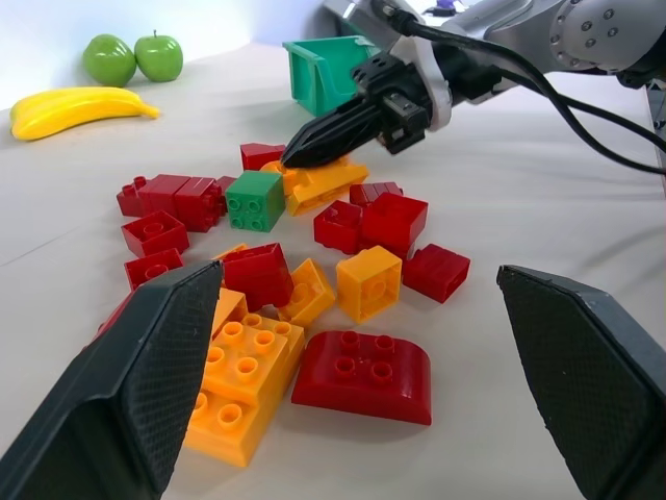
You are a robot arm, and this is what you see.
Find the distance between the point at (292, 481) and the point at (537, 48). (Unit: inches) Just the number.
11.2
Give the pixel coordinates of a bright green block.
(254, 200)
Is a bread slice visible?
No.
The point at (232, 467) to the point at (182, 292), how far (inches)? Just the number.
4.6
